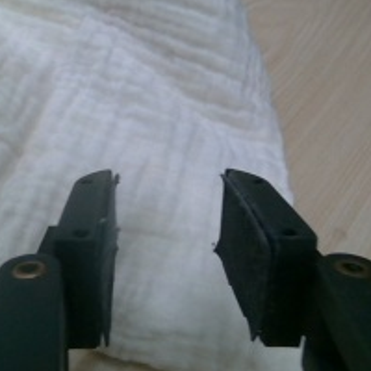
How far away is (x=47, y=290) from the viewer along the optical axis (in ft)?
0.205

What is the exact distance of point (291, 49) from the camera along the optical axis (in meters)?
0.234

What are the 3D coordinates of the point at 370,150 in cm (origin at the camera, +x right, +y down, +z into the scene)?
(8.8, -1.7, 20.7)

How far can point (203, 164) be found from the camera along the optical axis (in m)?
0.158

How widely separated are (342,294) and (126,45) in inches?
5.45

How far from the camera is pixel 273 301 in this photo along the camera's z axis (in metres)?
0.077

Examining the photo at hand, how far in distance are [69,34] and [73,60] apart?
1.5 centimetres

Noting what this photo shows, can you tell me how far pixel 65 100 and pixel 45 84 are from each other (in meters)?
0.011

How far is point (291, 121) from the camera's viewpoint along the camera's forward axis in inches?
7.95

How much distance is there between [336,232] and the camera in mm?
174

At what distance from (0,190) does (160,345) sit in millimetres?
68

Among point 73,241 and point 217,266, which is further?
point 217,266

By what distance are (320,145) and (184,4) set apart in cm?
9.0

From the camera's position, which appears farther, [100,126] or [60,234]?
[100,126]

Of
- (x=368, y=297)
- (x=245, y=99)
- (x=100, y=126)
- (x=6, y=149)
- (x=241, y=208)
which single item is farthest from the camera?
(x=245, y=99)

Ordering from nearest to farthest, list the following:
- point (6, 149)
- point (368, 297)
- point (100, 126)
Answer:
point (368, 297)
point (6, 149)
point (100, 126)

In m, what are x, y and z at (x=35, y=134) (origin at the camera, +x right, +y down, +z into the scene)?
(-0.053, -0.018, 0.136)

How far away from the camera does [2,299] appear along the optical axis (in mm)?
59

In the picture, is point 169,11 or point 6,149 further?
point 169,11

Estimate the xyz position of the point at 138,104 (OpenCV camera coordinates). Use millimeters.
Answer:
(-20, -33, 162)

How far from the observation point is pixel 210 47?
173 millimetres

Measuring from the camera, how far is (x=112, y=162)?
5.48 inches

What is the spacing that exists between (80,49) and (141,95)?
3.5cm
